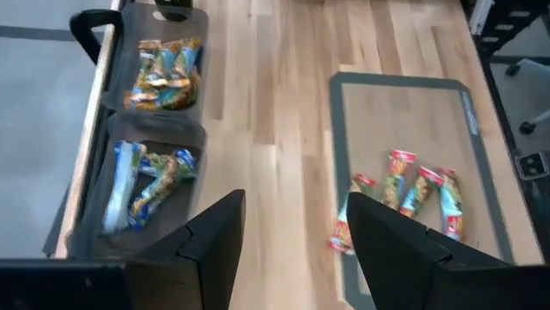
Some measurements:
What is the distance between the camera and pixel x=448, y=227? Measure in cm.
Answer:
Roughly 46.0 cm from the viewpoint.
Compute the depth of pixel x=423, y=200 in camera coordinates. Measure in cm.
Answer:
Its depth is about 47.6 cm.
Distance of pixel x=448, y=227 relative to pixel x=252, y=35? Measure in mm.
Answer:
Around 513 mm, point to point.
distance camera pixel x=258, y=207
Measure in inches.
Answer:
Close to 18.0 in.
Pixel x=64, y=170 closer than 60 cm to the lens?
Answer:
No
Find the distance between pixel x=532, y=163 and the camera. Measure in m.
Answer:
Approximately 0.501 m.
